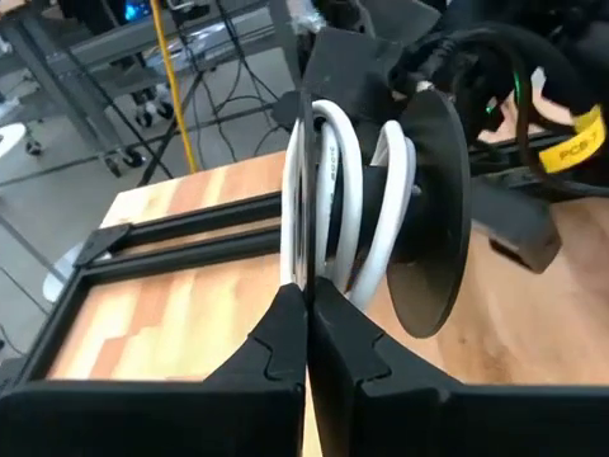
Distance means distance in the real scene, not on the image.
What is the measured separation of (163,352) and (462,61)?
0.318 meters

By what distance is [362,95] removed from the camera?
0.177 metres

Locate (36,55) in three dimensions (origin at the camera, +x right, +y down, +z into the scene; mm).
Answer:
(-1308, -847, 1888)

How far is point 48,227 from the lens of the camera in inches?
84.92

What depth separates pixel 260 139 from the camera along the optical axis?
6.995 ft

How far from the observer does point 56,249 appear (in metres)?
1.969

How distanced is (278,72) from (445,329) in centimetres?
212.3

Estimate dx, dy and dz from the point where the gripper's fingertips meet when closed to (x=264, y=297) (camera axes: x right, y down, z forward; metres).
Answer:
(-0.037, 0.042, 0.261)

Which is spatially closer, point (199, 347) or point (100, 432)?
point (100, 432)

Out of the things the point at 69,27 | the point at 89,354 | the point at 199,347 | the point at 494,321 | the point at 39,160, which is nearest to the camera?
the point at 494,321

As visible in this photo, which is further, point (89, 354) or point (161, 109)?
point (161, 109)

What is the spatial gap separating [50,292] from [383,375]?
6.614 feet

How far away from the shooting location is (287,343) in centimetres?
7.0

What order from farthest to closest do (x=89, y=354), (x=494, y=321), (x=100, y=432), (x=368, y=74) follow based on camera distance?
(x=89, y=354)
(x=494, y=321)
(x=368, y=74)
(x=100, y=432)

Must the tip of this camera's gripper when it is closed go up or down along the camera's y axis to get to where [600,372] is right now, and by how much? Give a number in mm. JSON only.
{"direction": "down", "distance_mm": 65}

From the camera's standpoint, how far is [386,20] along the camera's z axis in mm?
278

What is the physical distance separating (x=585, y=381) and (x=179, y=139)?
246.6cm

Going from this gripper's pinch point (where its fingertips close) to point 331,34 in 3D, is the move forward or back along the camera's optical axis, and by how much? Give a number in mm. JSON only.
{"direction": "forward", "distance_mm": 83}

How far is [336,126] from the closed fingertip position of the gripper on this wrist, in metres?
0.048

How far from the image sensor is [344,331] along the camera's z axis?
7.6 centimetres

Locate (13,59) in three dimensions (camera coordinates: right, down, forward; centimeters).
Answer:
(-208.5, -121.7, 275.6)

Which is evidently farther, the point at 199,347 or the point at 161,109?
the point at 161,109

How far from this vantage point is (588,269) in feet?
0.999

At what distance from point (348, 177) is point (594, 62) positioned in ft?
0.539

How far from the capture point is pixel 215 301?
1.261ft

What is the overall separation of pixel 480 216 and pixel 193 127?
2.458 metres

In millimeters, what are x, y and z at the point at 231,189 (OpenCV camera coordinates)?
(-90, -47, 496)
